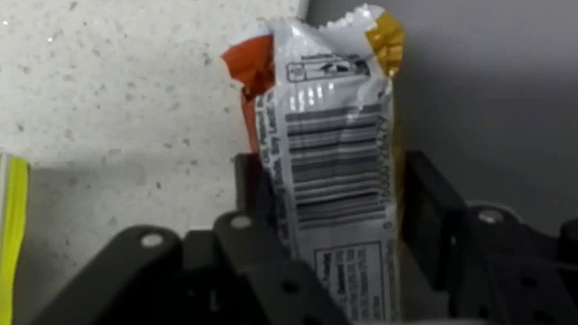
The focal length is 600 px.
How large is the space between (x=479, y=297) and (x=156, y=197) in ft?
0.398

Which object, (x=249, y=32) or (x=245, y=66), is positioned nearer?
(x=245, y=66)

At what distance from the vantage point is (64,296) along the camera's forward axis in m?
0.100

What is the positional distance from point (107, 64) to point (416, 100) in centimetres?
9.8

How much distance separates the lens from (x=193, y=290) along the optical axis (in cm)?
12.1

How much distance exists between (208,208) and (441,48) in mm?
91

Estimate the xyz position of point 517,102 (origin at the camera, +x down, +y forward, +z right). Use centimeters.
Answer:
(-1.9, 19.5, 7.1)

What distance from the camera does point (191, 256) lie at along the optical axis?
0.407 ft

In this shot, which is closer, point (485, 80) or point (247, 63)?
point (247, 63)

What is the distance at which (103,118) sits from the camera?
190 millimetres

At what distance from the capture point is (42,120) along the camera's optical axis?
18.9 cm

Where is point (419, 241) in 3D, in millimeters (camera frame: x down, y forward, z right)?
(20, 156, 32)

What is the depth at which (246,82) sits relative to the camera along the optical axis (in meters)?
0.157

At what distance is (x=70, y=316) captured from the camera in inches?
3.73

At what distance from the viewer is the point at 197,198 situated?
0.204m

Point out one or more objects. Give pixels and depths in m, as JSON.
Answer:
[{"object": "snack bar", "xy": [340, 84], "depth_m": 0.150}]

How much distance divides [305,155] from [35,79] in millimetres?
93

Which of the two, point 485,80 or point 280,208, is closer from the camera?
point 280,208
